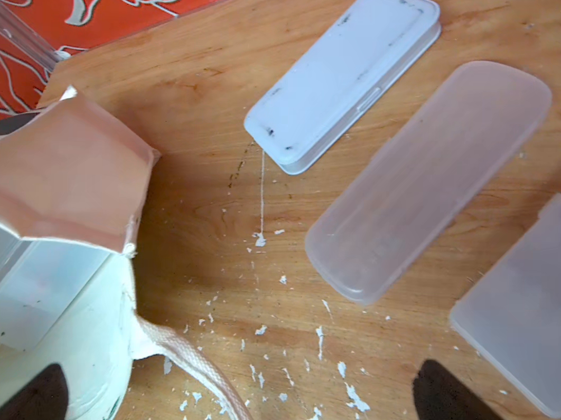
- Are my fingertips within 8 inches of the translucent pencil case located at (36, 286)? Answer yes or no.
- no
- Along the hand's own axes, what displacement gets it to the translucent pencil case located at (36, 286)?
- 8.8 inches to the left / 7.1 inches down / 9.0 inches forward
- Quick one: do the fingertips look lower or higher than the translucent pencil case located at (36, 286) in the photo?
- lower
